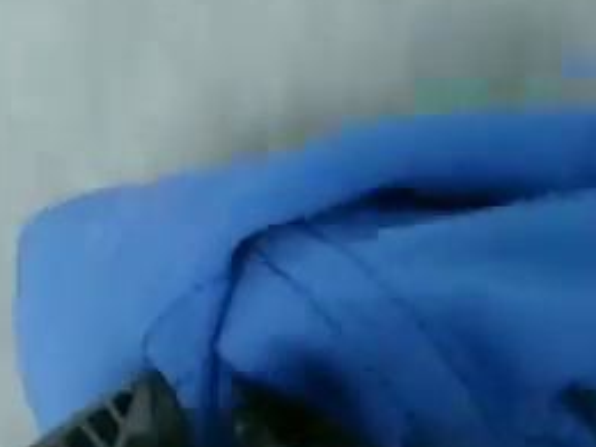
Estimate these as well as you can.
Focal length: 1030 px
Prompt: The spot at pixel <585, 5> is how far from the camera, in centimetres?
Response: Approx. 36.2 centimetres

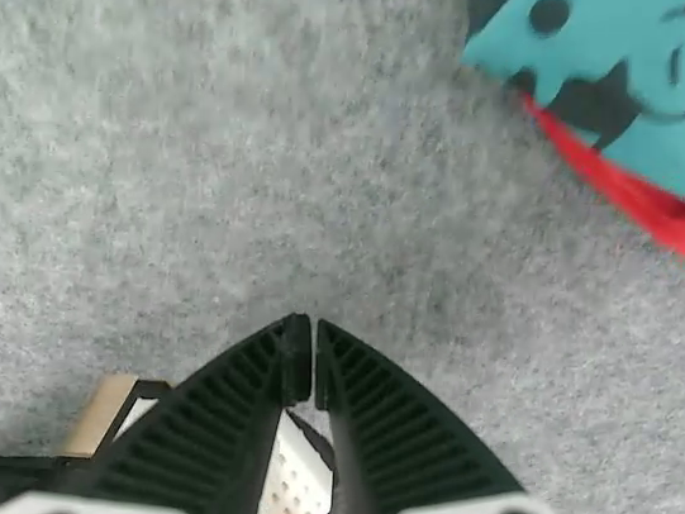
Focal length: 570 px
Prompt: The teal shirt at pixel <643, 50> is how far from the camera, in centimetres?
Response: Approx. 14.1 centimetres

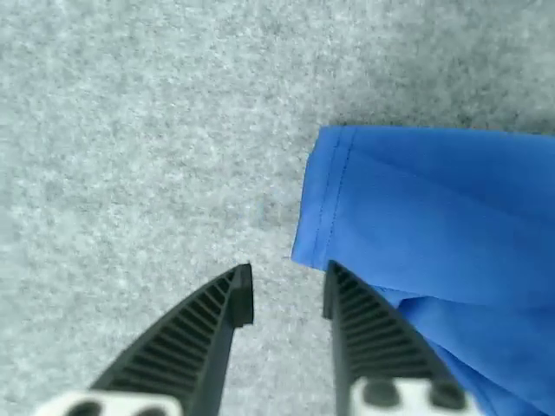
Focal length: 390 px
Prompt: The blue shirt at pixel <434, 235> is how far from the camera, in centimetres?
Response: Approx. 16.6 centimetres

